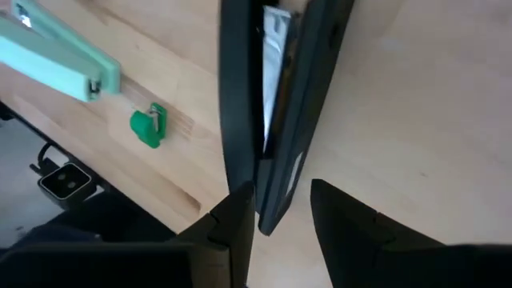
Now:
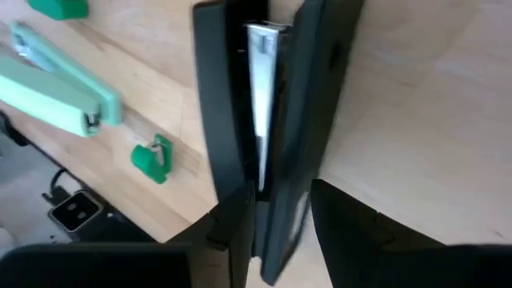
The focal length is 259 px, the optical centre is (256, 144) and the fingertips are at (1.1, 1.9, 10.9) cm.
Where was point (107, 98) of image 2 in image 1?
[108, 67]
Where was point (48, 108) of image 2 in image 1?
[54, 72]
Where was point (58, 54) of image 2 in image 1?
[59, 25]
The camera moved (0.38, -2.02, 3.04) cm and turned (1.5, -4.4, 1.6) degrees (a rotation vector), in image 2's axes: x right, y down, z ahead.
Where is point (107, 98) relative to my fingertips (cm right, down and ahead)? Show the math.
Match in image 1: (108, 67)
Lens distortion: small
Without the rotation = (108, 67) rotated by (-1.5, 4.4, -1.6) degrees = (132, 81)
Disparity in x = 132 - 107 = 25 px
Pixels from centre = 132 - 256 = -124 px
Depth = (focal length × move right - pixels from centre × move ahead) / disparity = (259 × 0.38 - (-124) × 3.04) / 25 = (98.42 - (-376.96)) / 25 = 475.38 / 25 = 19.0 cm
Right of the camera ≈ -11.1 cm
Down from the camera ≈ -3.4 cm
From the fingertips = (right, down, depth) - fingertips = (-11.1, -3.4, 19.0) - (1.1, 1.9, 10.9) = (-12.2, -5.3, 8.1) cm
Is that point where the fingertips would close? no
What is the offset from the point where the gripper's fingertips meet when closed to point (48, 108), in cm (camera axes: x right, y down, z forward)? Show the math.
Match in image 1: (54, 72)
Lens distortion: small
Without the rotation = (54, 72) rotated by (-1.5, 4.4, -1.6) degrees = (84, 88)
Disparity in x = 84 - 48 = 36 px
Pixels from centre = 84 - 256 = -172 px
Depth = (focal length × move right - pixels from centre × move ahead) / disparity = (259 × 0.38 - (-172) × 3.04) / 36 = (98.42 - (-522.88)) / 36 = 621.3 / 36 = 17.3 cm
Right of the camera ≈ -14.2 cm
Down from the camera ≈ -2.4 cm
From the fingertips = (right, down, depth) - fingertips = (-14.2, -2.4, 17.3) - (1.1, 1.9, 10.9) = (-15.3, -4.3, 6.4) cm
Is that point where the fingertips would close? no
